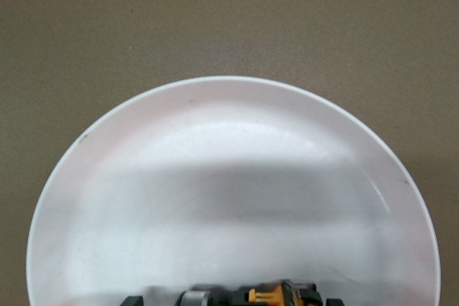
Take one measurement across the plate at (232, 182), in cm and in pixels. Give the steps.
Actual span ≈ 17.7 cm
Edges: (28, 249), (425, 208)
Span in the image = √((425 - 28)² + (249 - 208)²) = 399 px
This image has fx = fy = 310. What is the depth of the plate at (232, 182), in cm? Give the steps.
Depth = focal length × actual span / span in the image = 310 × 17.7 / 399 = 13.8 cm
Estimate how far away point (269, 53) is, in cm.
14.2
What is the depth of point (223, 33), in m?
0.141
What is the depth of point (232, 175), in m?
0.148
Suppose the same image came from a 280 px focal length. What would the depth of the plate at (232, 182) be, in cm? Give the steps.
Depth = focal length × actual span / span in the image = 280 × 17.7 / 399 = 12.4 cm
